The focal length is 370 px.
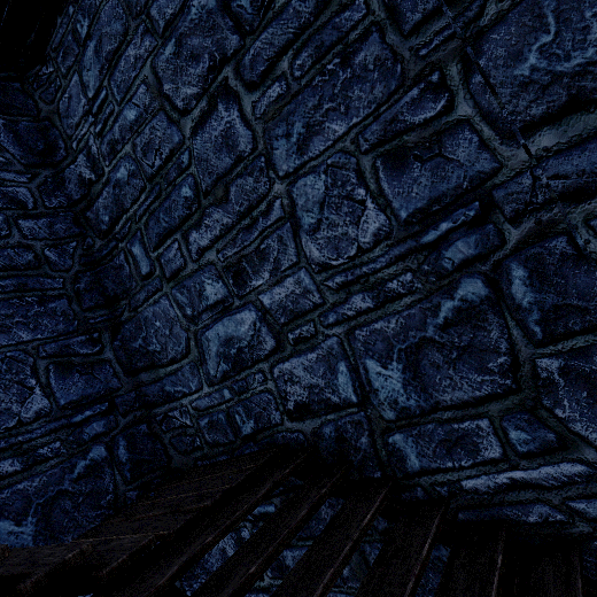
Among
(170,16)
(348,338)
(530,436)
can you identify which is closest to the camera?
(530,436)

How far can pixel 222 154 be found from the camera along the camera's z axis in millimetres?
3474

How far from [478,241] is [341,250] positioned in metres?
0.99

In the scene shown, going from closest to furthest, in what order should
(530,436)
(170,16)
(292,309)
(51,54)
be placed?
1. (530,436)
2. (292,309)
3. (170,16)
4. (51,54)

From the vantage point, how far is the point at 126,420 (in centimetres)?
451

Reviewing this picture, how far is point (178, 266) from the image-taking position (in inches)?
161

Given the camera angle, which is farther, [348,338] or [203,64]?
[203,64]

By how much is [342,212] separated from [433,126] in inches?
33.3

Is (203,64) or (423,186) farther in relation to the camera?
(203,64)

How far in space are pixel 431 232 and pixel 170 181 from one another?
2.83 m

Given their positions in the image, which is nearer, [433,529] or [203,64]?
[433,529]

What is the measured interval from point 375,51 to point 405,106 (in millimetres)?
461

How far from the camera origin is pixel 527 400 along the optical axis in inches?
90.3

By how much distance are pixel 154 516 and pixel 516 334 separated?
10.4ft

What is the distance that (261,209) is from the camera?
330cm

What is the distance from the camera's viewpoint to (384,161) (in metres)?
2.60

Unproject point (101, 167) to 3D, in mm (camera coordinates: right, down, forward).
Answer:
(-2486, -1668, 4674)

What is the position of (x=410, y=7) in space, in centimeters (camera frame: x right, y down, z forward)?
(73, -189, 235)

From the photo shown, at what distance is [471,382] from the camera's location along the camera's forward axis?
8.11 feet

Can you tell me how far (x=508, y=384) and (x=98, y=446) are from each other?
13.8ft

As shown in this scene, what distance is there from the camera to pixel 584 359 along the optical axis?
82.4 inches

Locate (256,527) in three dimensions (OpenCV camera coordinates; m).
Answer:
(-0.44, 2.43, 3.95)

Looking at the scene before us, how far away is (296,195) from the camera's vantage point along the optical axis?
3.06m
